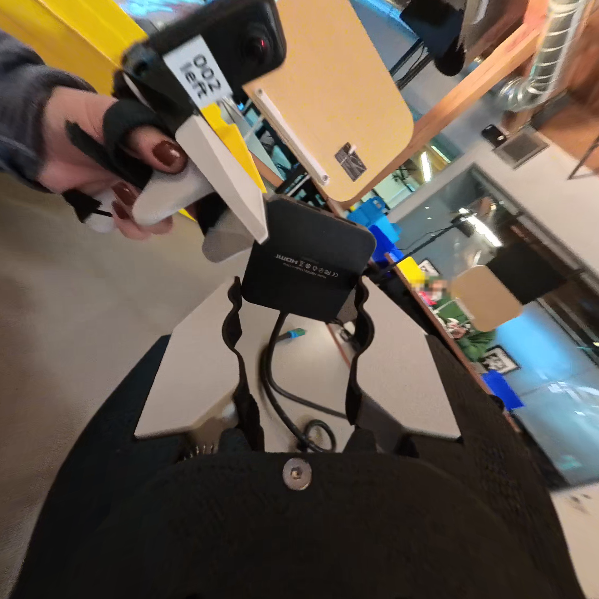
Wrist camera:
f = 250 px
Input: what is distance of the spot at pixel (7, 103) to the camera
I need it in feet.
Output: 0.5 ft.
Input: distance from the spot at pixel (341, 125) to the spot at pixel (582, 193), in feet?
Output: 13.1 ft.
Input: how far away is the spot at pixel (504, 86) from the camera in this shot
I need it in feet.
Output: 8.4 ft.
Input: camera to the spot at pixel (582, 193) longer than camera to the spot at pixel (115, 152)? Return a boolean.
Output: True
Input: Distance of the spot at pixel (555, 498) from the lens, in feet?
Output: 8.9 ft.
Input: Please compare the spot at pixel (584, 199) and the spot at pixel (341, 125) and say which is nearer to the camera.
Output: The spot at pixel (341, 125).
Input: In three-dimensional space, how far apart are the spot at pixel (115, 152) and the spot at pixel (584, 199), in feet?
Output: 14.5 ft.
